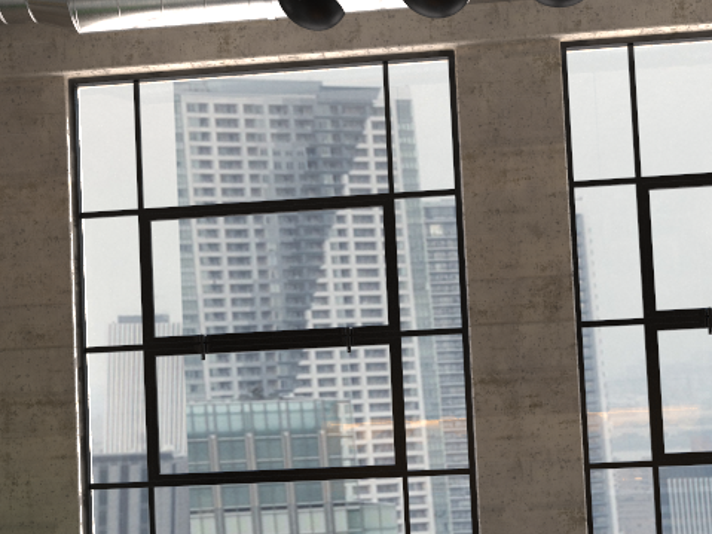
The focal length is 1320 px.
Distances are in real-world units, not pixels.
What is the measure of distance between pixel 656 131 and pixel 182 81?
2152 millimetres

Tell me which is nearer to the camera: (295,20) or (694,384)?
(295,20)

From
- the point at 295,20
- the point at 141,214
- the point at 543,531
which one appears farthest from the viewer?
the point at 141,214

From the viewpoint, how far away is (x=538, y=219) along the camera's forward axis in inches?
231

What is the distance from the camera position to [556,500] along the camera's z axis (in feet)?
18.7

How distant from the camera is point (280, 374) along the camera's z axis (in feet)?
19.4

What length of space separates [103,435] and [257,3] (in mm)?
2041

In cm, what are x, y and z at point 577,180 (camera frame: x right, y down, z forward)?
(98, -38, 595)

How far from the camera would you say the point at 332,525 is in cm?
582

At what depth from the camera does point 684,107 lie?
5968mm

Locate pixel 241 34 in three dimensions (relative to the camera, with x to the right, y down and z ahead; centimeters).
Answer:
(-52, -104, 601)

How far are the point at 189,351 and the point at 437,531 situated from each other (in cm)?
138

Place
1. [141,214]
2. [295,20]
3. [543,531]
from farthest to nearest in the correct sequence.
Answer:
[141,214]
[543,531]
[295,20]

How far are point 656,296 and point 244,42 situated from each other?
7.06ft

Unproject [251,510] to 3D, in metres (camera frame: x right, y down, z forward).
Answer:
(-0.47, 1.10, 5.86)

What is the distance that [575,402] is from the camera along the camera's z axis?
5758 millimetres

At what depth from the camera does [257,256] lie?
601 cm

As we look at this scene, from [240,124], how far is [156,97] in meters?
0.41

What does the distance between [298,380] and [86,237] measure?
1184 millimetres

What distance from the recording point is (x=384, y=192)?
6.01 m

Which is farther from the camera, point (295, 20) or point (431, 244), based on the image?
point (431, 244)

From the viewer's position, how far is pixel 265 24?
6.01 meters
